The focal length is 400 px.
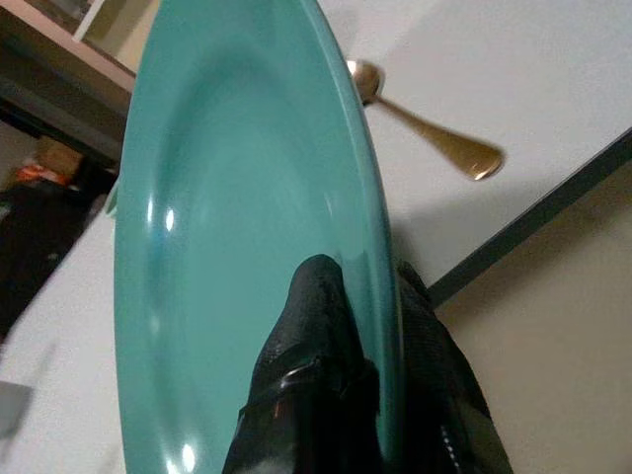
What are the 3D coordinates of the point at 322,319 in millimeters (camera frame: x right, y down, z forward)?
(1, 15, 68)

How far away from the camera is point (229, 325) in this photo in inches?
6.34

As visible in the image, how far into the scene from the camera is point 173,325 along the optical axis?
205 millimetres

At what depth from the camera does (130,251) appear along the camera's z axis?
215 mm

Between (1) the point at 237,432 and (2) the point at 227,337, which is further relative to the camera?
(2) the point at 227,337

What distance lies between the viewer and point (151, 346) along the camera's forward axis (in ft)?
0.688

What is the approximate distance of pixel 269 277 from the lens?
0.440ft

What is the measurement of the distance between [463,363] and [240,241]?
4.07 inches

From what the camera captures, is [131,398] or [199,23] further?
[131,398]

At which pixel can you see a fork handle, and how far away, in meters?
(425,133), 0.222 meters

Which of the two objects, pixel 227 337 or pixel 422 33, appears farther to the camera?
pixel 422 33

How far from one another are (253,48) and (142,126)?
9.4 cm

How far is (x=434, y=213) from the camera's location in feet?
0.641

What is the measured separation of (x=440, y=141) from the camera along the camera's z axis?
0.694 feet

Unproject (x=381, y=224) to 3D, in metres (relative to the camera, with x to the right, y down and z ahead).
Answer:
(0.010, -0.001, 0.062)

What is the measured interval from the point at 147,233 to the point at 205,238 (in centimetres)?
4.9

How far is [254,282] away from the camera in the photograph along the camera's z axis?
142 millimetres

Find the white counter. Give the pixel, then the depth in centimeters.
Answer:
[513, 70], 19.4 centimeters

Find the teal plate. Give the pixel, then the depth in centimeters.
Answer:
[226, 246], 16.5 centimeters

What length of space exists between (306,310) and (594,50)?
178 mm
